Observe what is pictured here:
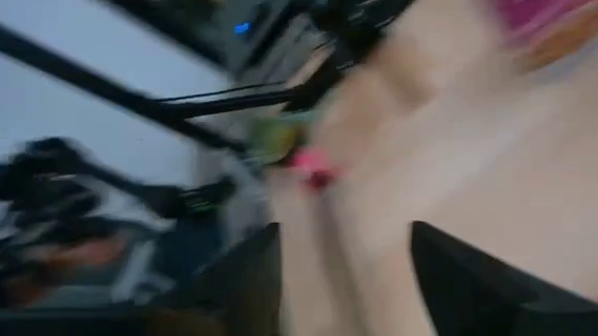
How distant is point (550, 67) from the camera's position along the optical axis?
23.4cm

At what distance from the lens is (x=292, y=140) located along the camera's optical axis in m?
0.66

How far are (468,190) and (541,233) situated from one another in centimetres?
5.8

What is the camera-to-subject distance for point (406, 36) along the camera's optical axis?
1.959 ft

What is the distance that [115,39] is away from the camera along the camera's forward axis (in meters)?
2.71

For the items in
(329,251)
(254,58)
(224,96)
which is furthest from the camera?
(254,58)

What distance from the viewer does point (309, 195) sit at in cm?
63.6

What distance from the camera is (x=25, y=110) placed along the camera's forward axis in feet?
5.56

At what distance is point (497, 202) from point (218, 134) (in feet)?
2.04

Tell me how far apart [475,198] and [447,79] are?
306 millimetres

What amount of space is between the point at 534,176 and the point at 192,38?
3521 mm

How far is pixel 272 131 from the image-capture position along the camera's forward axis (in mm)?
671

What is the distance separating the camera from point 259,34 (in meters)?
1.04

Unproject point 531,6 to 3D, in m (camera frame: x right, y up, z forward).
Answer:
(0.140, 0.098, 0.200)

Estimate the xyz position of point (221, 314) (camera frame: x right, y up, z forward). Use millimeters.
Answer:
(-13, -24, 56)

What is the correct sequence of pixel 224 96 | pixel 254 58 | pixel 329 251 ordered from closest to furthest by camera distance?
pixel 329 251
pixel 224 96
pixel 254 58

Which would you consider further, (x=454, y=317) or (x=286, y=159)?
(x=286, y=159)

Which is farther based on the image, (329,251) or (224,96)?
(224,96)

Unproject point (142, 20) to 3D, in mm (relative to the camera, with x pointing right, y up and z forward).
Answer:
(-1402, 1323, 3146)

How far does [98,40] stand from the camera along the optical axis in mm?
2618

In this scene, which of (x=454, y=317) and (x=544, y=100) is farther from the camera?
(x=544, y=100)

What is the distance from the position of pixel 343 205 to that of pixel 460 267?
0.27m

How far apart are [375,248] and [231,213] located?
0.62 m
